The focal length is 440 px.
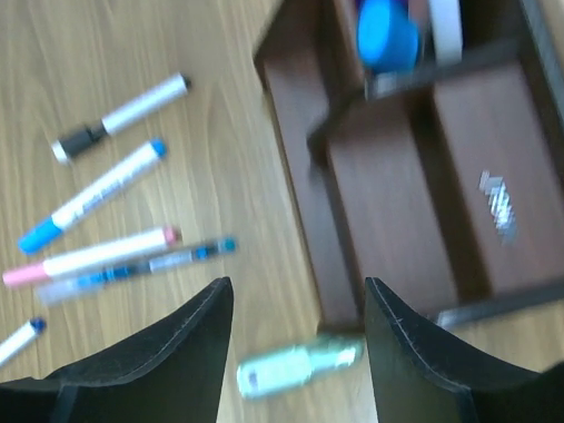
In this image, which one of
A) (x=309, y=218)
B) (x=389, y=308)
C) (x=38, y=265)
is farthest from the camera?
(x=38, y=265)

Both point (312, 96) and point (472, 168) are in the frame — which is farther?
point (312, 96)

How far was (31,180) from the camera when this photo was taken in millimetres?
337

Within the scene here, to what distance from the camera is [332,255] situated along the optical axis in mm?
261

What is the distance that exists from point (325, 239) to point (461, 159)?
0.343 ft

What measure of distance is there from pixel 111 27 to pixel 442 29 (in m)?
0.261

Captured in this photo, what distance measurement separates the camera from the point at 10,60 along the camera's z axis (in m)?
0.357

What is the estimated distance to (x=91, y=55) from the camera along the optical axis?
351mm

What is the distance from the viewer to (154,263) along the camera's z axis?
31.0 centimetres

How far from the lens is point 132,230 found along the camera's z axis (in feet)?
1.056

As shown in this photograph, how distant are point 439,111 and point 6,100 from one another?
326mm

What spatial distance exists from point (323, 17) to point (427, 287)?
6.19 inches

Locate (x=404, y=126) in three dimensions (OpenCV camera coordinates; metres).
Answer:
(0.064, -0.044, 0.225)

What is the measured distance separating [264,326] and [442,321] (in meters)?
0.160

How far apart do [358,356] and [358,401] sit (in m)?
0.030

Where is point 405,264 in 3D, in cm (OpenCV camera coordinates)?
(6.2, 2.6, 21.4)

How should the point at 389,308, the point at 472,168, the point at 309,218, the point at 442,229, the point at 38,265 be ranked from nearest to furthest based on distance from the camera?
the point at 389,308, the point at 472,168, the point at 442,229, the point at 309,218, the point at 38,265

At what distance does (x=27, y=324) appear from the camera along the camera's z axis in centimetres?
31.0

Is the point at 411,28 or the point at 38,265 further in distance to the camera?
the point at 38,265

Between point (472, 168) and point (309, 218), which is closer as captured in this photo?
point (472, 168)

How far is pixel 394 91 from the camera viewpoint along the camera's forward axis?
0.612ft

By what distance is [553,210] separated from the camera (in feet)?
0.555

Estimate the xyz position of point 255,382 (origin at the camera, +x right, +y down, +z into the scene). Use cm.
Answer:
(-1.7, 11.1, 28.0)
